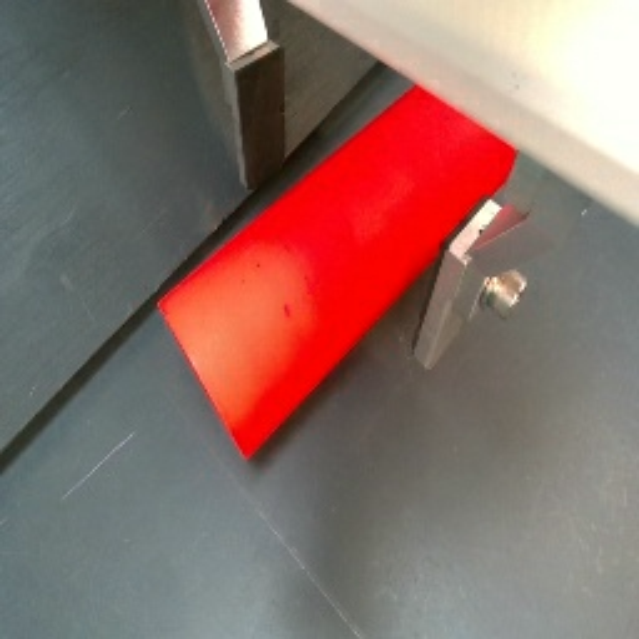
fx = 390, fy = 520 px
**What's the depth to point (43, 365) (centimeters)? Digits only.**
14.9

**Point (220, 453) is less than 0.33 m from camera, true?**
Yes

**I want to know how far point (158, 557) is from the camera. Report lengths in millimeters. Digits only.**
136

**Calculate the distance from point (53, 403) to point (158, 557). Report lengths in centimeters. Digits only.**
6.5

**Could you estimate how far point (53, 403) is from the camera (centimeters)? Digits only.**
15.5

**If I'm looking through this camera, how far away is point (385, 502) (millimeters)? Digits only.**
140

